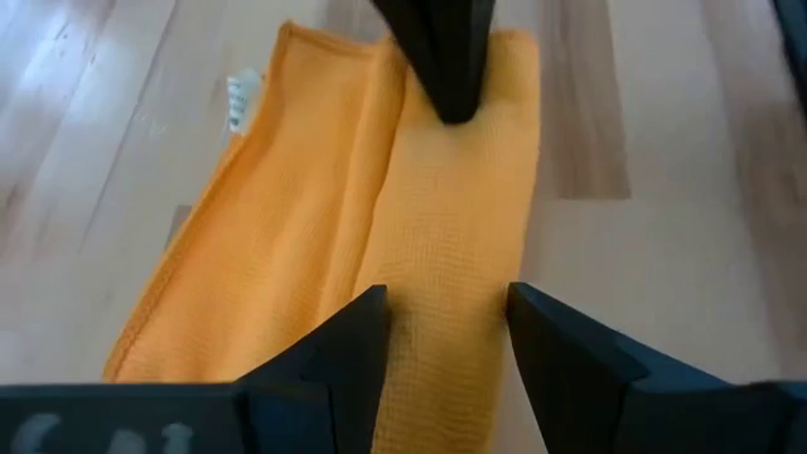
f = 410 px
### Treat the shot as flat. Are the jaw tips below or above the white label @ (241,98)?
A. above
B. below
B

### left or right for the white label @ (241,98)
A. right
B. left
B

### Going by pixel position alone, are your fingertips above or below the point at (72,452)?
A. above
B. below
A

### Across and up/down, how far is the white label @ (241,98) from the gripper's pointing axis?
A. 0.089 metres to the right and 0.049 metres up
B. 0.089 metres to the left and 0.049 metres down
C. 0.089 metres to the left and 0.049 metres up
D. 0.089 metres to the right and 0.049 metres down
C

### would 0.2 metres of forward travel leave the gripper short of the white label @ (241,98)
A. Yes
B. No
B

